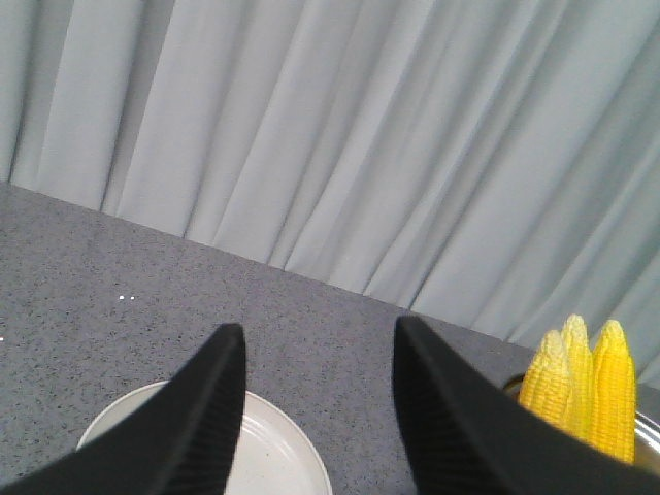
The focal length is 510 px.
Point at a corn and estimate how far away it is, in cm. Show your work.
Pixel: (615, 389)
Edges: (594, 391), (635, 393)
Apparent size = sqrt((635 - 594)^2 + (393 - 391)^2) = 41 px
True size: about 3.8 cm
Depth = focal length * true size / apparent size = 510 * 3.8 / 41 = 47.3 cm
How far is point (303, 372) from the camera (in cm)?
58.5
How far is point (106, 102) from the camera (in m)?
0.669
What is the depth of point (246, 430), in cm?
46.7
